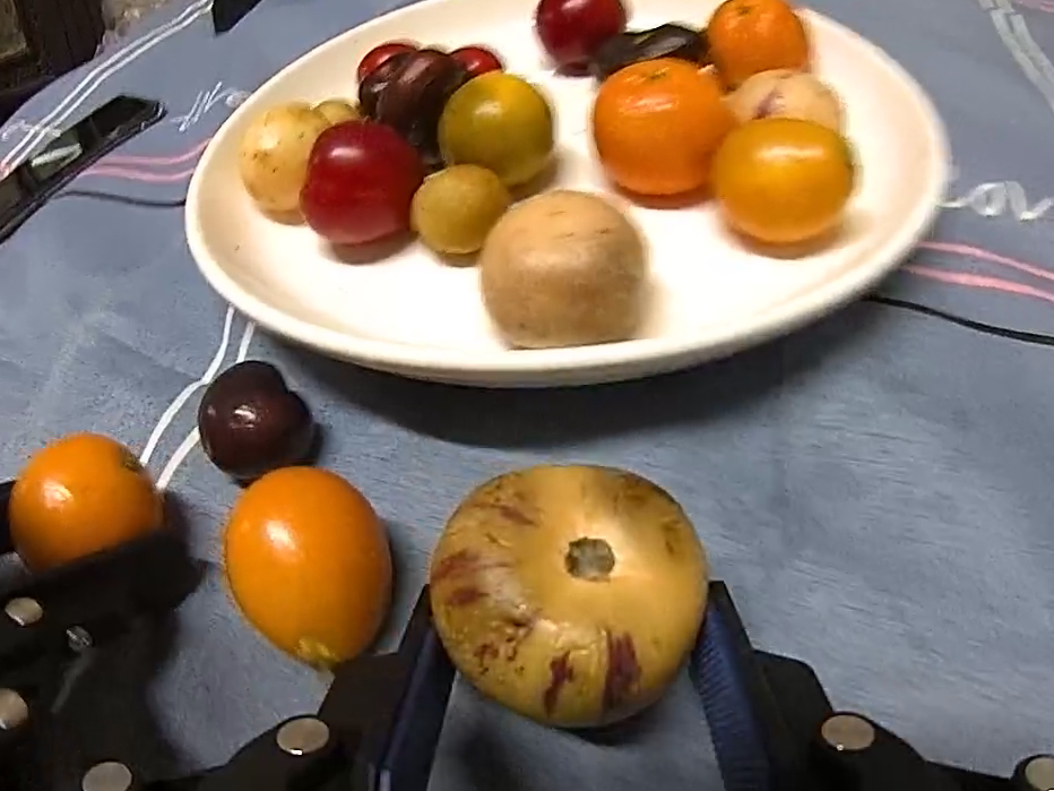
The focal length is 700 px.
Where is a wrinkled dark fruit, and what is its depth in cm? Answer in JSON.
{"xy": [258, 426], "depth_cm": 15.3}
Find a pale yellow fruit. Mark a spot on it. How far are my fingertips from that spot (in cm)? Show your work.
Where the fingertips would meet: pixel (585, 619), depth ≈ 12.9 cm
Pale yellow fruit: pixel (566, 574), depth ≈ 10.0 cm
Forward = object depth - fingertip depth = 10.0 - 12.9 = -2.9 cm
Right of the fingertips ≈ -0.3 cm
Down from the fingertips ≈ -1.5 cm
Straight-line distance = sqrt(forward^2 + right^2 + down^2) = sqrt((-2.9)^2 + (-0.3)^2 + (-1.5)^2) = 3.3 cm
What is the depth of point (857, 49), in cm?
22.6
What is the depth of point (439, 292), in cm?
19.4
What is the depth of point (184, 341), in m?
0.197
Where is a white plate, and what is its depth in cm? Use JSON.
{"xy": [408, 312], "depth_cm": 18.9}
